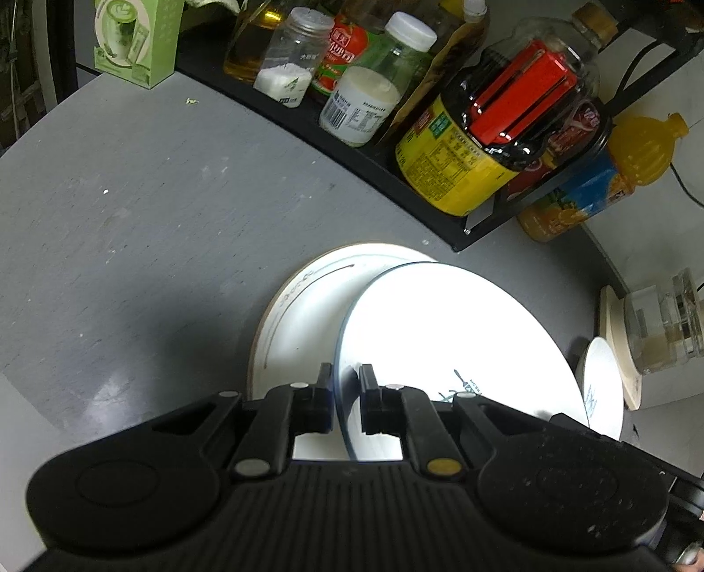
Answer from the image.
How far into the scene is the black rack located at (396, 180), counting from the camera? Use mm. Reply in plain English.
276mm or so.

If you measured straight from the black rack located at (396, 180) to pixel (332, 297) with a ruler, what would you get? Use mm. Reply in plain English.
Approximately 133mm.

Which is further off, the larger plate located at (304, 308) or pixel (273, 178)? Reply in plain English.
Pixel (273, 178) is further away.

